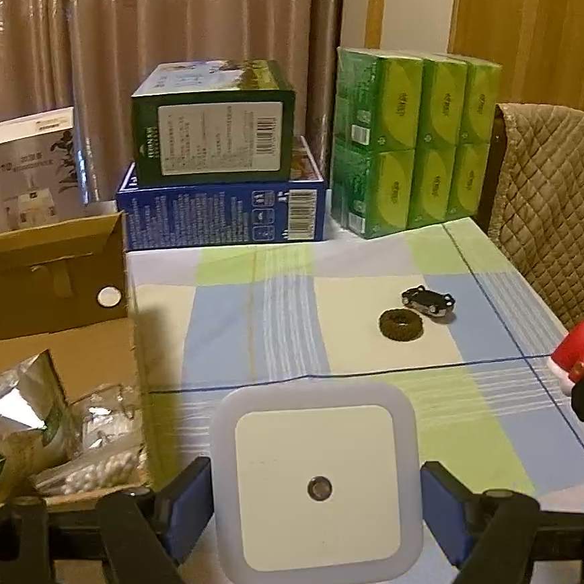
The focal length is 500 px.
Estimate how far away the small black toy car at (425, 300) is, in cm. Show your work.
Physical span ~ 6.3 cm
Edges: (402, 293), (452, 309)
Apparent span = sqrt((452 - 402)**2 + (309 - 293)**2) = 52 px
Depth = focal length * physical span / apparent span = 500 * 6.3 / 52 = 60.6 cm
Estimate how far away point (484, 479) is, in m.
0.402
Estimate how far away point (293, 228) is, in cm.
67.5
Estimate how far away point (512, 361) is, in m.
0.524
